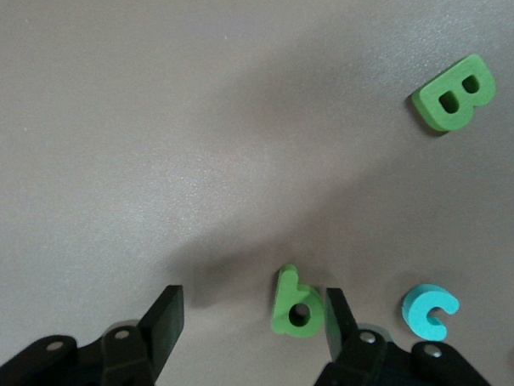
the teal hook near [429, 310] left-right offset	right by 0.088 metres
